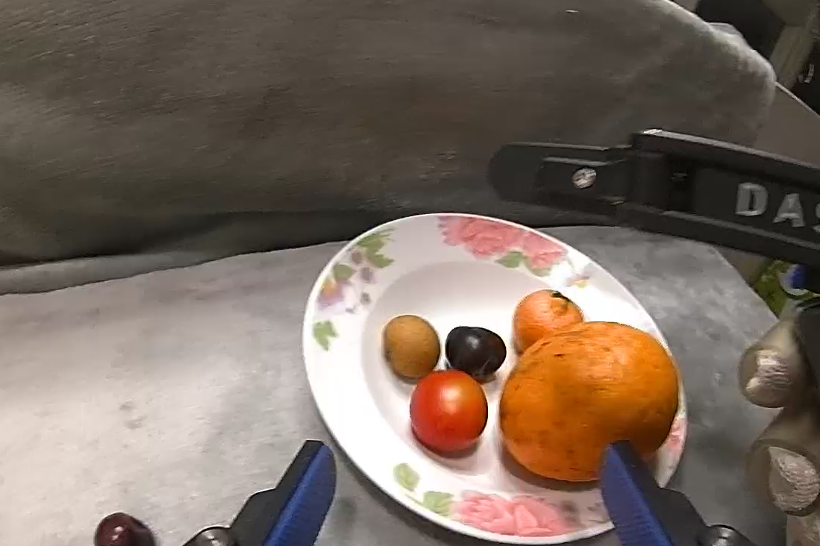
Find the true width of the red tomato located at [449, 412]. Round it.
3 centimeters.
